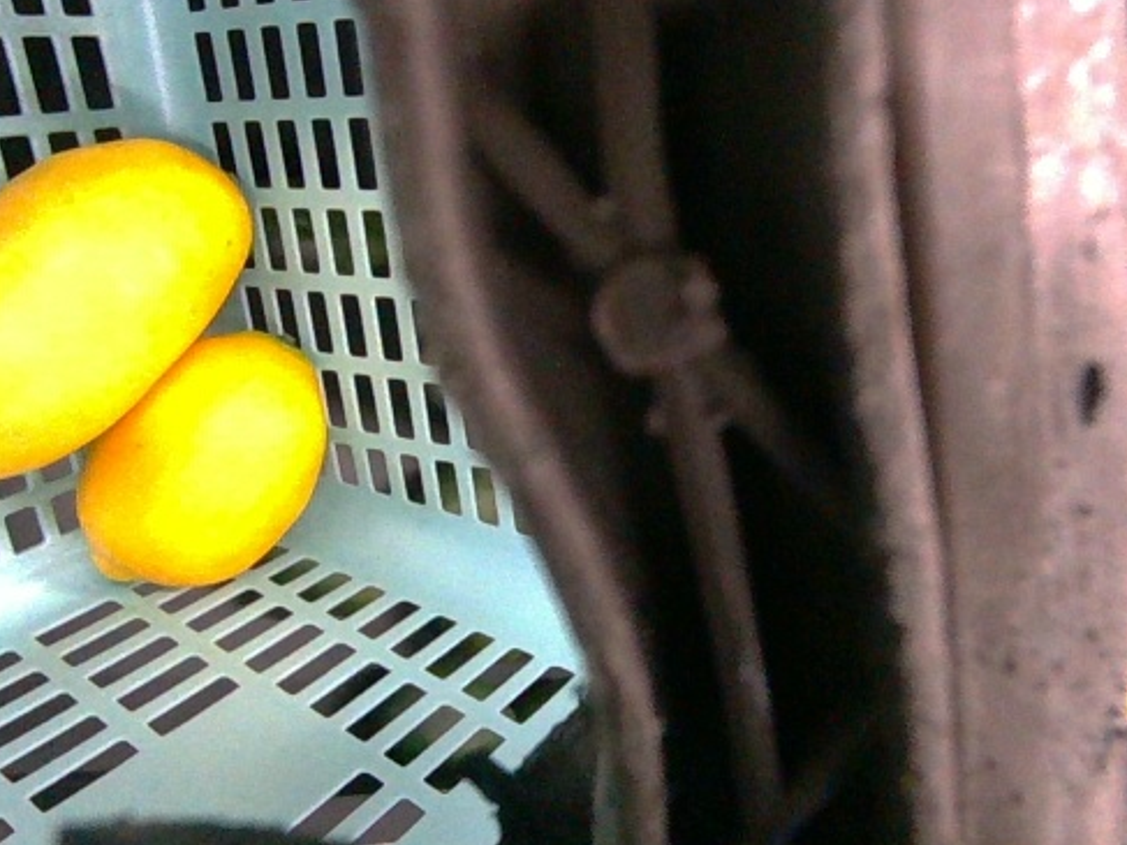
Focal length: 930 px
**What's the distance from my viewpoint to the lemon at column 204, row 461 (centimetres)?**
26.8

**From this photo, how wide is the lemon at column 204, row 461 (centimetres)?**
5.8

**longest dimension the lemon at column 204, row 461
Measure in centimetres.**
8.8

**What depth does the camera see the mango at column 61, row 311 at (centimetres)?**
22.8

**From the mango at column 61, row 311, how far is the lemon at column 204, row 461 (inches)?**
2.3

